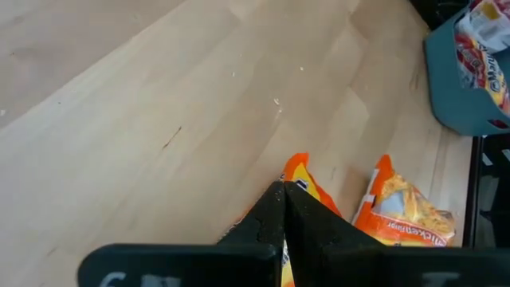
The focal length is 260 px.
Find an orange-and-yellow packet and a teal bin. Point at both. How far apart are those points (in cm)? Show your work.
Orange-and-yellow packet: pixel (397, 216), depth ≈ 25.2 cm
Teal bin: pixel (464, 108), depth ≈ 38.4 cm
Offset in the image plane ≈ 21.6 cm
Depth offset = 38.4 − 25.2 = 13.2 cm
Total distance = √(offset in the image plane² + depth offset²) = √(21.6² + 13.2²) = 25.3 cm
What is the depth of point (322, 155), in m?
0.271
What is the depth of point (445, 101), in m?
0.399
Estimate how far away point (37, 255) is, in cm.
14.3
